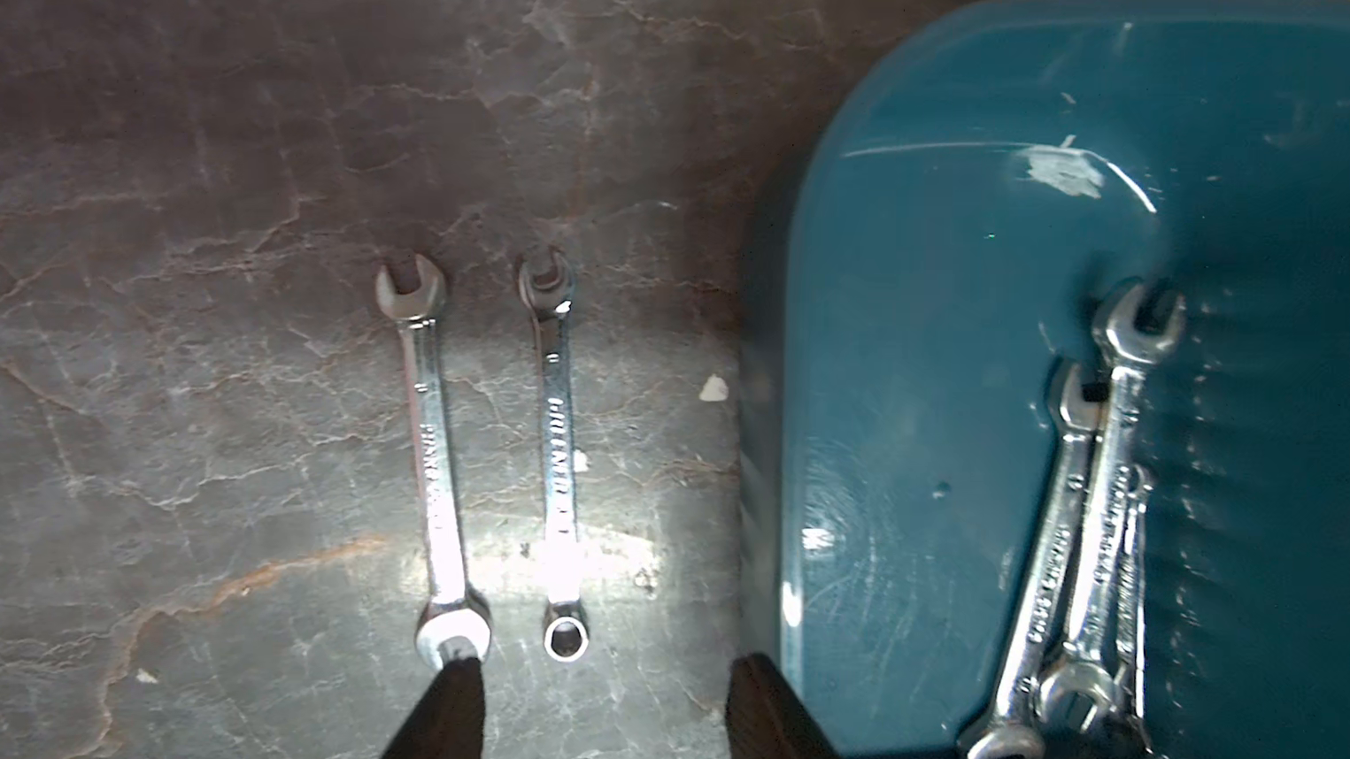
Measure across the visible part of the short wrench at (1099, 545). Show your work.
Actual span ≈ 13.7 cm
Opposite edges: (1074, 696), (1145, 284)
Span in the image = √((1145 - 1074)² + (696 - 284)²) = 418 px
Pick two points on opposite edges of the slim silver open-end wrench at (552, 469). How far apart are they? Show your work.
Actual span ≈ 11.7 cm
Opposite edges: (545, 270), (560, 661)
Span in the image = √((560 - 545)² + (661 - 270)²) = 391 px
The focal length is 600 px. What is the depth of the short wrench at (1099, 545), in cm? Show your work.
Depth = focal length · actual span / span in the image = 600 · 13.7 / 418 = 19.7 cm
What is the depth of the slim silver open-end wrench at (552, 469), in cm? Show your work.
Depth = focal length · actual span / span in the image = 600 · 11.7 / 391 = 18.0 cm
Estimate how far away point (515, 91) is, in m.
0.171
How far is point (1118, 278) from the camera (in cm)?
19.6
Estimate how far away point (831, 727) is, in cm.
20.7
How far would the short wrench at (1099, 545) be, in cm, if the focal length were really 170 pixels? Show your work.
Depth = focal length · actual span / span in the image = 170 · 13.7 / 418 = 5.6 cm
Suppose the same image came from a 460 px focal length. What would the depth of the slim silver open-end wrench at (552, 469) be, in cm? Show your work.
Depth = focal length · actual span / span in the image = 460 · 11.7 / 391 = 13.8 cm
